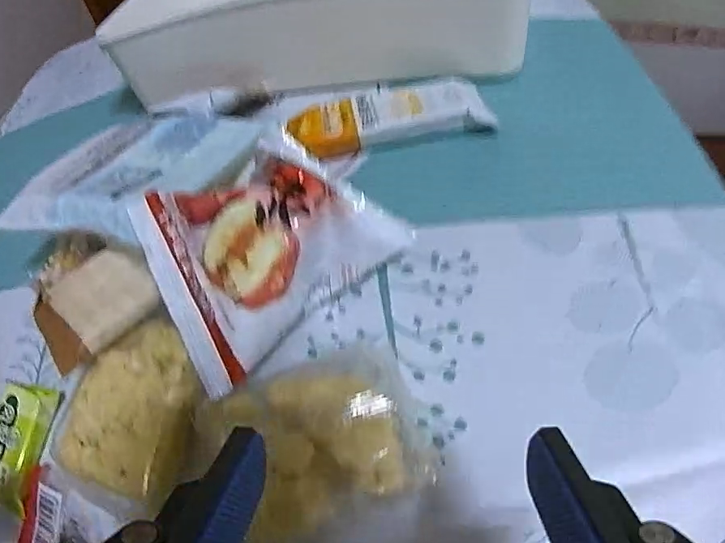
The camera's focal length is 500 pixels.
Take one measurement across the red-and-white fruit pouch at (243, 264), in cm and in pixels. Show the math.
True span ≈ 9.9 cm
Edge pixels: (164, 304), (369, 201)
Span in the image = √((369 − 164)² + (304 − 201)²) = 229 px
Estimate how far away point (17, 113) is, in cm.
42.4
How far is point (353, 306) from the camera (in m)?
0.230
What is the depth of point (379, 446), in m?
0.167
